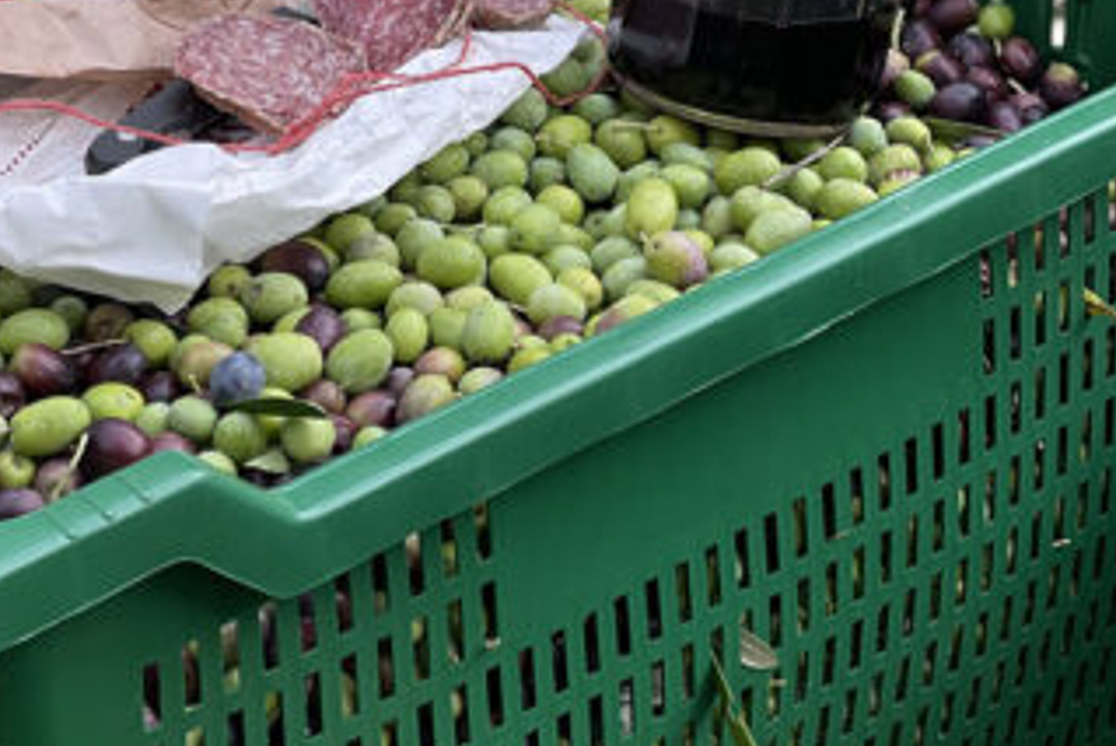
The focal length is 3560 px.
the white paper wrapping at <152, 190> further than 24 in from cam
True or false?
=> true
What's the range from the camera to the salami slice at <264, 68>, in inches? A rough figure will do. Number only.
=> 42
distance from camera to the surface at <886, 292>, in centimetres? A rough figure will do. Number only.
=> 98
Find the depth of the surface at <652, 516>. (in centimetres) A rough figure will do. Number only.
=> 96
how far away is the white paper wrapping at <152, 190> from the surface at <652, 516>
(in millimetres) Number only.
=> 168
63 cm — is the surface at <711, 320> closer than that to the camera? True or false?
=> false
